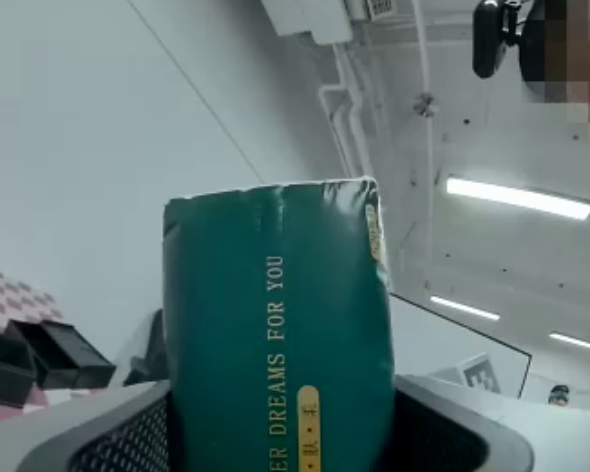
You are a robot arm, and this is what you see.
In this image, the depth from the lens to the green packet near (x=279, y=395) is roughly 0.08 metres.
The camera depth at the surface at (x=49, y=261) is 1.01 metres.
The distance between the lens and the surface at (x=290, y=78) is 2.17 metres.
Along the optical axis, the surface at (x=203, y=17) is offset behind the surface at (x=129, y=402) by 1.30 metres.
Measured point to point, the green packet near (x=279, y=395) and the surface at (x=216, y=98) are 1.88 metres apart.
